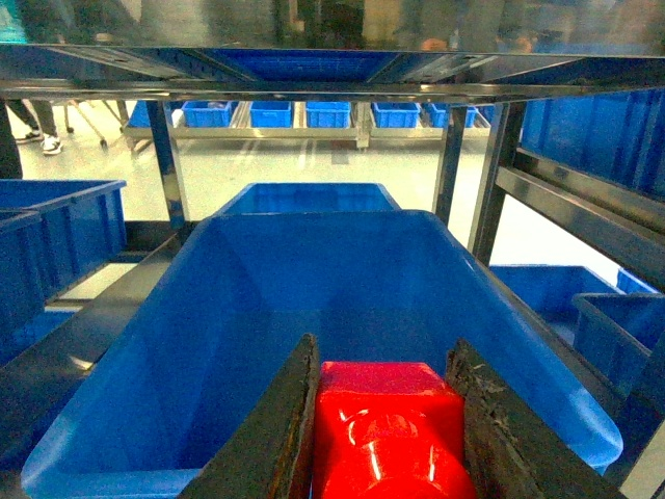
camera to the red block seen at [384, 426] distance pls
That's 77mm.
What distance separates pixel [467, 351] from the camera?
Around 91mm.
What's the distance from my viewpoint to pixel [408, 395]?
Around 82mm.
